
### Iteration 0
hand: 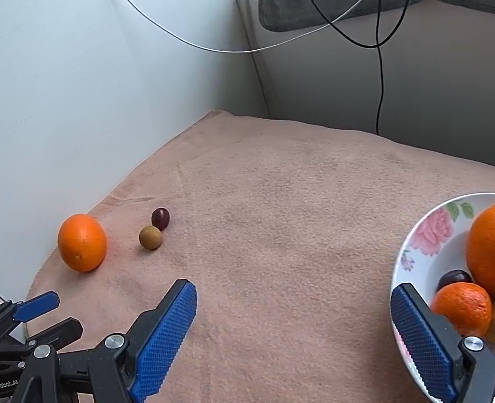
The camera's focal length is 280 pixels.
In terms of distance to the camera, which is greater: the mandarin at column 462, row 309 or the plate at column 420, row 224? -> The farther one is the plate.

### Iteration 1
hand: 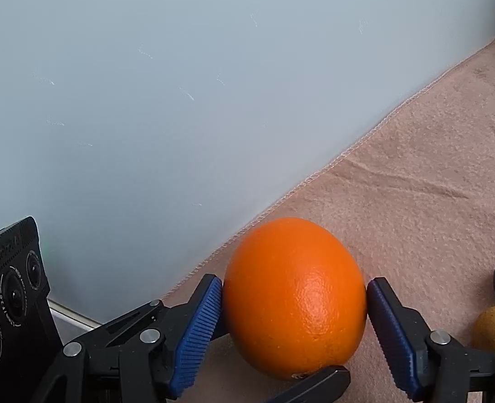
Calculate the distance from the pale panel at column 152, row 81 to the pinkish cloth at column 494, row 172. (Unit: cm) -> Roughly 19.7 cm in a straight line.
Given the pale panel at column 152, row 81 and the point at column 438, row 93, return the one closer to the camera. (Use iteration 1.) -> the pale panel at column 152, row 81
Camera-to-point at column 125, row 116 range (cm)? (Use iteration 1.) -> It's roughly 12.9 cm from the lens.
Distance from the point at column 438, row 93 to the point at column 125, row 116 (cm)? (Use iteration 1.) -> Just about 21.8 cm.
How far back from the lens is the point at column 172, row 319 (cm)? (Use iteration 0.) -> Around 9.1 cm.
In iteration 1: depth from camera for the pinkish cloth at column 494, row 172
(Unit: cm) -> I'd estimate 11.8 cm.
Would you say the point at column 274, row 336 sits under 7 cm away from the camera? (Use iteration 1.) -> no
